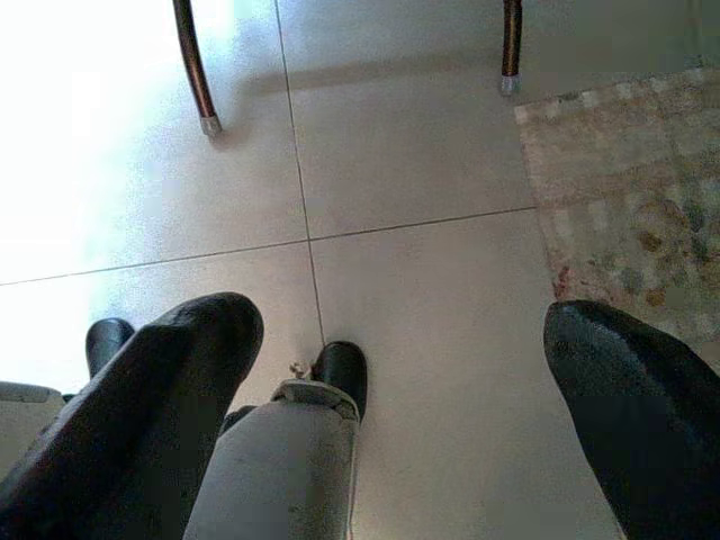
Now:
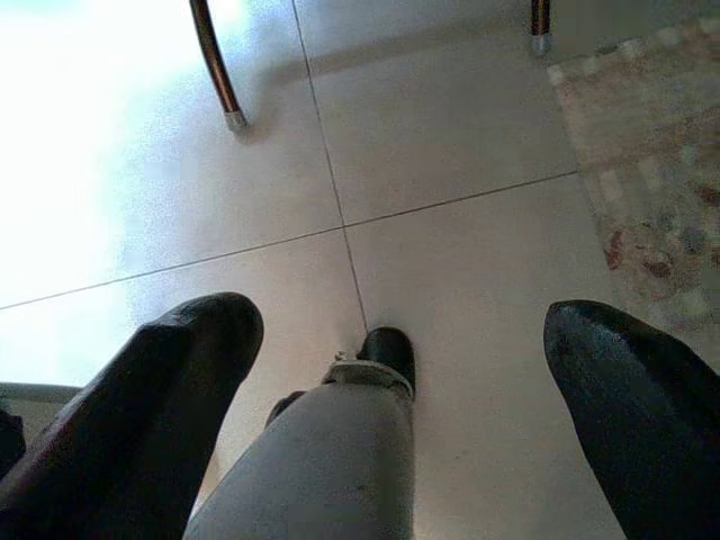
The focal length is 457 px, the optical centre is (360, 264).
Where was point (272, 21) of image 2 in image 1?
[255, 32]
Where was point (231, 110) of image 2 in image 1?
[207, 115]
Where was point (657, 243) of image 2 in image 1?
[600, 280]
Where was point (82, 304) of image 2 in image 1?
[37, 294]
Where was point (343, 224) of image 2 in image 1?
[308, 237]
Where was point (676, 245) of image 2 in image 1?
[617, 284]
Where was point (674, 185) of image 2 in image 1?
[619, 228]
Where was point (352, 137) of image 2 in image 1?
[324, 154]
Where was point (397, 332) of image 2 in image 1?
[352, 346]
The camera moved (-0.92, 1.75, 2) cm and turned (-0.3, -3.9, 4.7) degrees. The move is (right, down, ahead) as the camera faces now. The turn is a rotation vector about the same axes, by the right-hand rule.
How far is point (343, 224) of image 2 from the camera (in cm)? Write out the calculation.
Match in image 1: (308, 237)
Lens distortion: small
Corrected for the turn = (308, 237) rotated by (0.3, 3.9, -4.7) degrees = (337, 238)
Parallax in y = 238 - 224 = 14 px
Pixels from centre = 238 - 264 = -26 px
Depth = (focal length * move down - pixels from centre * move ahead) / parallax = (457 * 1.75 - (-26) * 2) / 14 = (799.75 - (-52)) / 14 = 851.75 / 14 = 60.8 cm
